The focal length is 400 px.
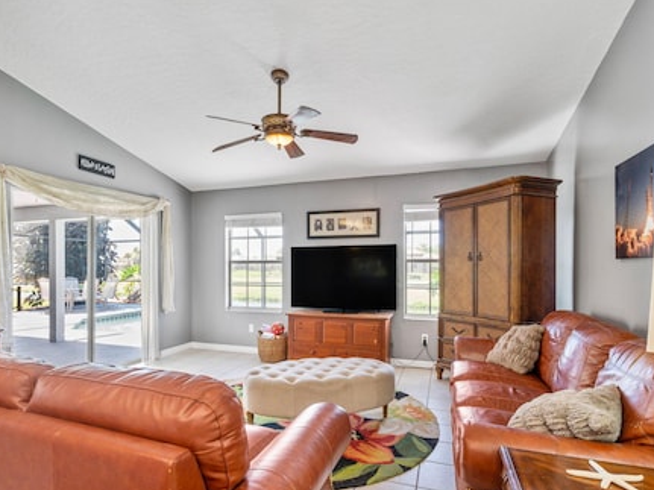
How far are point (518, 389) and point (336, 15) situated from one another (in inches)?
109

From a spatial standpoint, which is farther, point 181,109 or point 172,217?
point 172,217

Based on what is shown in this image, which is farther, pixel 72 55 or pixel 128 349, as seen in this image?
pixel 128 349

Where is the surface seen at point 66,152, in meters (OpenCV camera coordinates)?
(-2.90, -1.02, 4.27)

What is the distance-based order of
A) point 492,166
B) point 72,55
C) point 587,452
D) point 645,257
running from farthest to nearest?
1. point 492,166
2. point 72,55
3. point 645,257
4. point 587,452

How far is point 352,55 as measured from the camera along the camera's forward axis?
3.18 meters

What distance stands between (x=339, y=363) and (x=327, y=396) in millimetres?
590

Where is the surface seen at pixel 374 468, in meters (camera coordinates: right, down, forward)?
(0.30, 1.47, 2.58)

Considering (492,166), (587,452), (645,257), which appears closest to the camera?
(587,452)

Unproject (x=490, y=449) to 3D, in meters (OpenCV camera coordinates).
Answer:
(0.61, 0.78, 1.52)

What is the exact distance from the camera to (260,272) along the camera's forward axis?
610 centimetres

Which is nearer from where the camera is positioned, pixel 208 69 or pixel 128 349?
pixel 208 69

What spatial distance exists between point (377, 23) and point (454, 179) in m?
2.88

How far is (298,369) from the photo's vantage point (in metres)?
3.27

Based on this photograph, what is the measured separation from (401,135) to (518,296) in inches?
79.4

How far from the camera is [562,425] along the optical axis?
1.60 m

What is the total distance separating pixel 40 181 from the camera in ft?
12.6

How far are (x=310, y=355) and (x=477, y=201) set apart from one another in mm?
2725

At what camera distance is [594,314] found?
131 inches

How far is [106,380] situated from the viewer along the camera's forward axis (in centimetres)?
111

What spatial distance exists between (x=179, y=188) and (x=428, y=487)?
531 cm

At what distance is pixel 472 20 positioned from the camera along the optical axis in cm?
278

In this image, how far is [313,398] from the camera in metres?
2.84
